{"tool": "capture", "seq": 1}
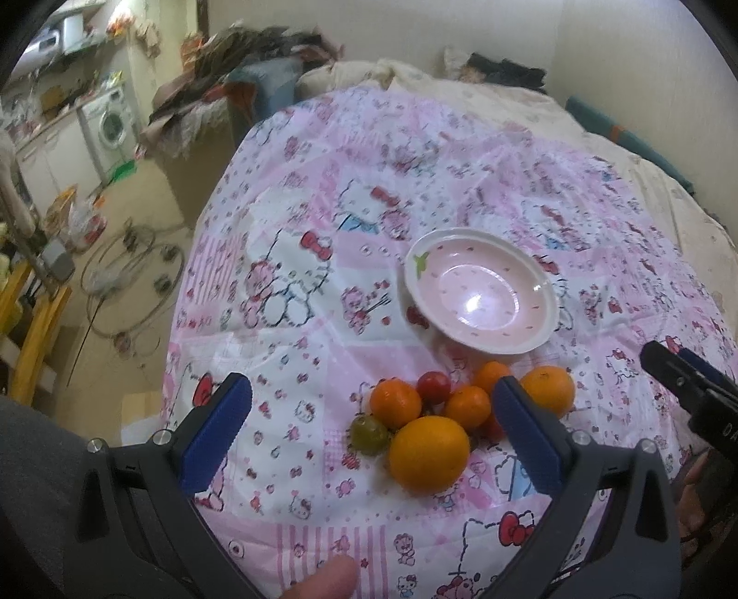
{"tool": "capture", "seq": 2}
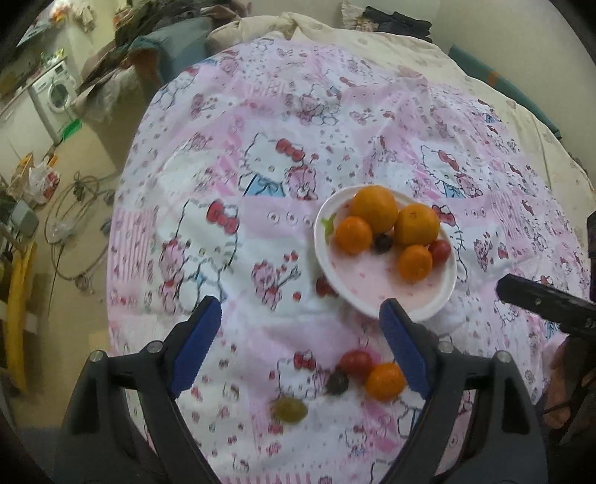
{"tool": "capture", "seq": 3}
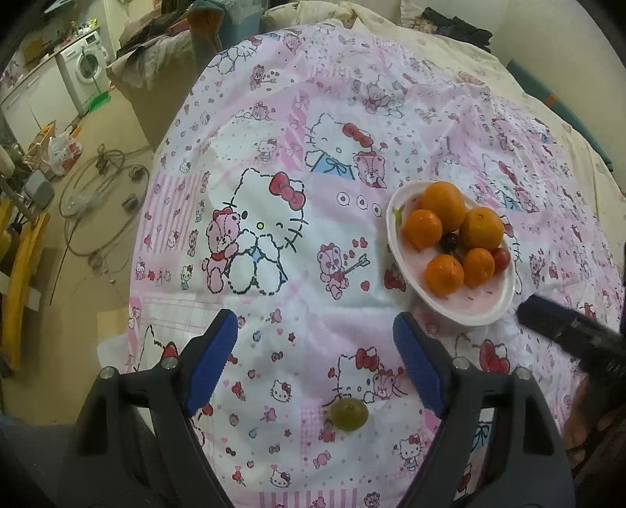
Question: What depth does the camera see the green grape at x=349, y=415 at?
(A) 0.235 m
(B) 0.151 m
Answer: (B)

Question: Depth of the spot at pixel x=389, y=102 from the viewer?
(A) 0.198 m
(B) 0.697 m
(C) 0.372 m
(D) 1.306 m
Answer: (C)

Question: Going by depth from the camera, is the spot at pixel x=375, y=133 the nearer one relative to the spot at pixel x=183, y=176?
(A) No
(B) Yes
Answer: (A)

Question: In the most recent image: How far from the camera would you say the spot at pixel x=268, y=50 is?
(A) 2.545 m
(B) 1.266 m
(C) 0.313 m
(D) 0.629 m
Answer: (C)

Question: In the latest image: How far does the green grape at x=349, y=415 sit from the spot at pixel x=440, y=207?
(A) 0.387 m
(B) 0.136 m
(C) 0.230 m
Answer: (C)

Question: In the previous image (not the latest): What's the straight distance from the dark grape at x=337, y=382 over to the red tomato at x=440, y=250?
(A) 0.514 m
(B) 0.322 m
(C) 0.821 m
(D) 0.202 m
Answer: (D)

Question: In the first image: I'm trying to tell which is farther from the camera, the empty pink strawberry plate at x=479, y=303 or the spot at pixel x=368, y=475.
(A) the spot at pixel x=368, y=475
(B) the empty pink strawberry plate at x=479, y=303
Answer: (B)

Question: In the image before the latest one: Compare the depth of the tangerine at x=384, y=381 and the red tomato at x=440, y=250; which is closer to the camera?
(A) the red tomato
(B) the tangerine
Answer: (B)

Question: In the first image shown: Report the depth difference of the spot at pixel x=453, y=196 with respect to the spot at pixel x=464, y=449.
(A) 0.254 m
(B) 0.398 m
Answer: (A)

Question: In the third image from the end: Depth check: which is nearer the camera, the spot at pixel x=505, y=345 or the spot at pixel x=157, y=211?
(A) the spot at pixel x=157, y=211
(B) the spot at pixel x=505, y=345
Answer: (B)

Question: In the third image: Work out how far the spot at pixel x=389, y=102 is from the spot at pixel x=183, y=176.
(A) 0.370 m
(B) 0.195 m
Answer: (A)

